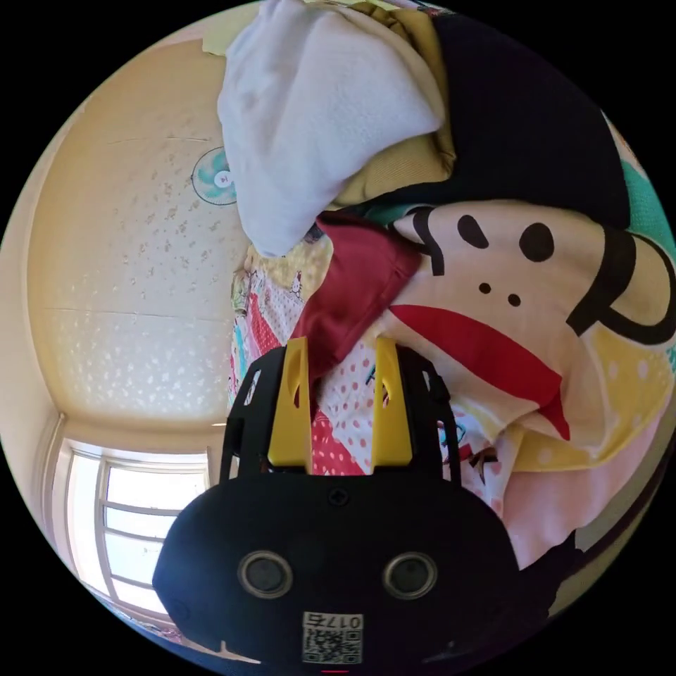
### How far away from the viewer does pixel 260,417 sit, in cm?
The camera is 7.1 centimetres from pixel 260,417.

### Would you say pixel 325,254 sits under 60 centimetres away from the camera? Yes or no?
Yes.

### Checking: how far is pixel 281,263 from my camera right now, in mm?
I'd say 506 millimetres.

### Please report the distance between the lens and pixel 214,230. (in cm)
118.4 centimetres or so.

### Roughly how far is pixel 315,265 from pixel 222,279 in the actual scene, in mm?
Close to 1457 millimetres.

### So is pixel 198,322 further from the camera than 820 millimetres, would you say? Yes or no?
Yes.

